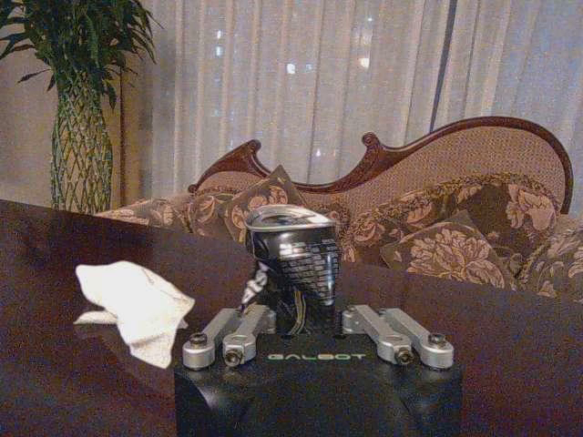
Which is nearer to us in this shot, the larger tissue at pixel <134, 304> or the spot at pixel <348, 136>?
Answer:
larger tissue at pixel <134, 304>
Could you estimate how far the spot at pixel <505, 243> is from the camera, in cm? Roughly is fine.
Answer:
124
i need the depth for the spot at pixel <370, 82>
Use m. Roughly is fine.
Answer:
2.12
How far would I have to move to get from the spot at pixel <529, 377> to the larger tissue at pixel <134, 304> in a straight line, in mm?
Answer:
276
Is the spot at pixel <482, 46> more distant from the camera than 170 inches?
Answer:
no
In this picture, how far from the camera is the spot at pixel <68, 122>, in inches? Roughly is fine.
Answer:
73
